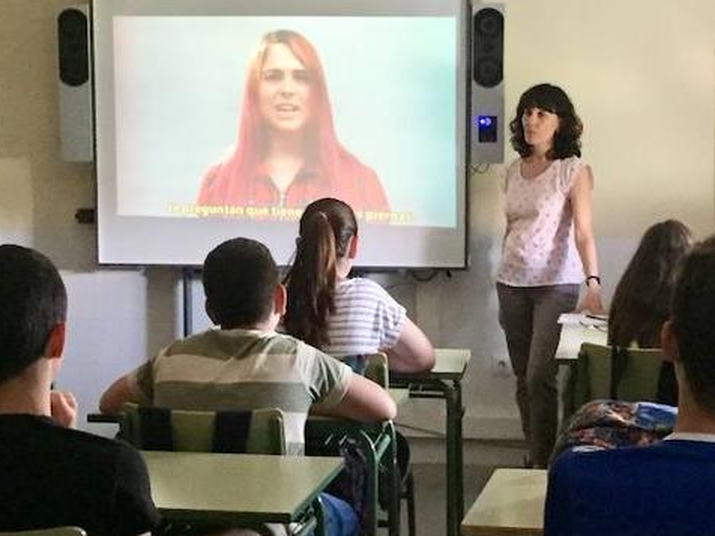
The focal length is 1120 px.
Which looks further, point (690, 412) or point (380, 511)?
point (380, 511)

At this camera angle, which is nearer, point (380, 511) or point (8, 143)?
point (380, 511)

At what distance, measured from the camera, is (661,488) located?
1.46 m

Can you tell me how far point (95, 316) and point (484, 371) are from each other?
1.87m

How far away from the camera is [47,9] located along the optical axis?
17.6ft

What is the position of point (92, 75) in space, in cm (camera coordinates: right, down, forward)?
(-121, -89, 523)

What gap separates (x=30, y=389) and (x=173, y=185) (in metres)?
3.51

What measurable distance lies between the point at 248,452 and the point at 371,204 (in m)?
2.78

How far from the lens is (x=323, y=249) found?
10.3 feet

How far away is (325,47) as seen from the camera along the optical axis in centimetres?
508

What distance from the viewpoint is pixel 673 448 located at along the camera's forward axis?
149 centimetres

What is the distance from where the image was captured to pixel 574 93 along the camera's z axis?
500 cm

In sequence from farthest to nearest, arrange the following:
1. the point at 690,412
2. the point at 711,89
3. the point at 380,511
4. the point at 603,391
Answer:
the point at 711,89
the point at 380,511
the point at 603,391
the point at 690,412

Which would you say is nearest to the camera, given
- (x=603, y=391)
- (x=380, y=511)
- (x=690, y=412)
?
(x=690, y=412)

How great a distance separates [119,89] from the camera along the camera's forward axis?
5.26m

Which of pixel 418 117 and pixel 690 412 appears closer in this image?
pixel 690 412

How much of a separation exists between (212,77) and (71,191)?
90 centimetres

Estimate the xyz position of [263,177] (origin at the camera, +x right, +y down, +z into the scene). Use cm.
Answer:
(-43, -42, 521)

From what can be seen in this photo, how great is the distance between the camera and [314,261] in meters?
3.14

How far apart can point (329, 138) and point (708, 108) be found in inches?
67.9

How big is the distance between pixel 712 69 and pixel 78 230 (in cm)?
305

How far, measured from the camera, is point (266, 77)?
5151mm

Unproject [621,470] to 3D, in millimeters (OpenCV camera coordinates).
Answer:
(353, 270, 1488)
